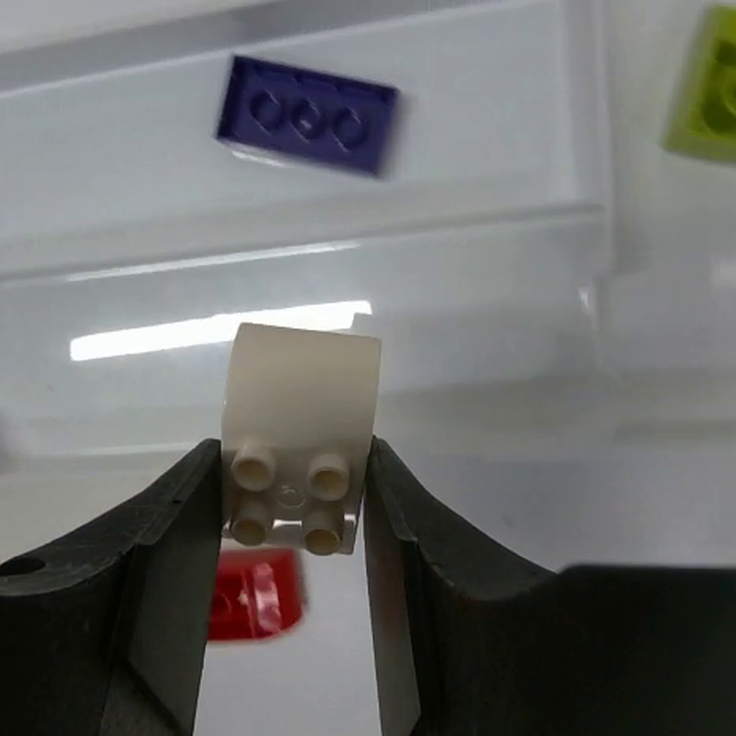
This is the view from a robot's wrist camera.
### I'm about to grab the purple-blue brick. How wide is it, in cm? Reply in plain English.
The physical width of the purple-blue brick comes out to 3.2 cm.

### What's the end-to-end length of the purple-blue brick, in cm? Reply in plain English.
Measured along its longest side, the purple-blue brick is about 6.4 cm.

### Compute the depth of the purple-blue brick in camera coordinates. Give it in cm. Reply in plain English.
Seen from the camera, the purple-blue brick lies at a depth of 23.1 cm.

